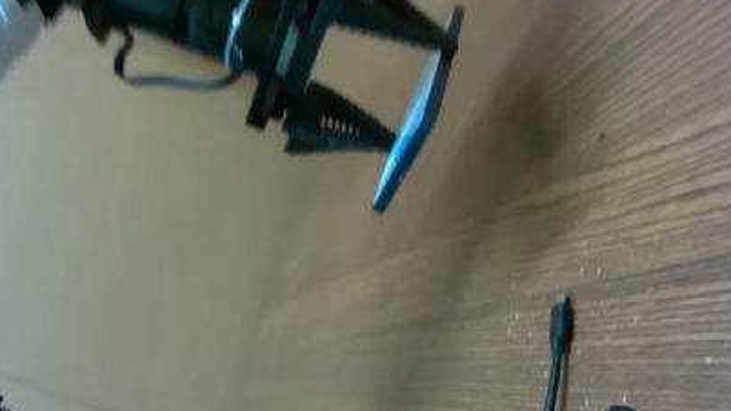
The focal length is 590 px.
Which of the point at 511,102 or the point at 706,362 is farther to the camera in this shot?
the point at 511,102

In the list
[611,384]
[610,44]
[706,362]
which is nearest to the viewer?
[706,362]

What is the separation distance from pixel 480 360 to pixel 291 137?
0.185m

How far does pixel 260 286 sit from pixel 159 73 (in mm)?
424

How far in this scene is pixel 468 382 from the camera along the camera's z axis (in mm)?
381

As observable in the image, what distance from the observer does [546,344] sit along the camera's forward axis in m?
0.329

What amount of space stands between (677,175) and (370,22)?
170 millimetres

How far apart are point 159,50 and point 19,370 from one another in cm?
59.2

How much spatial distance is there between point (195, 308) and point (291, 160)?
32.5 cm

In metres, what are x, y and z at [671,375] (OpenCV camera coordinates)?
(0.125, 0.070, 0.252)

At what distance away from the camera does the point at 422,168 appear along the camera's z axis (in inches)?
23.01

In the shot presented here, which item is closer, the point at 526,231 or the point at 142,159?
the point at 526,231

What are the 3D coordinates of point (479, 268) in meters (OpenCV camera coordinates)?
(0.078, 0.044, 0.420)

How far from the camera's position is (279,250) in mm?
1054

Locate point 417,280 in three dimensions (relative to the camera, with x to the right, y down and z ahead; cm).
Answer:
(4.2, 6.3, 50.0)

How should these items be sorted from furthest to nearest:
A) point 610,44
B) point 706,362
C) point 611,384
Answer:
1. point 610,44
2. point 611,384
3. point 706,362

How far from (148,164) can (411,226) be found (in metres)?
0.625

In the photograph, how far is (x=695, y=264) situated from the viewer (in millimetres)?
263

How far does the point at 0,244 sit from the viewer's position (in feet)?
2.900

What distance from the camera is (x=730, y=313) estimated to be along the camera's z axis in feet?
0.787

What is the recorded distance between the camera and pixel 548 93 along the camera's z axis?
0.422m

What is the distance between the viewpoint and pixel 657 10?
0.349 meters
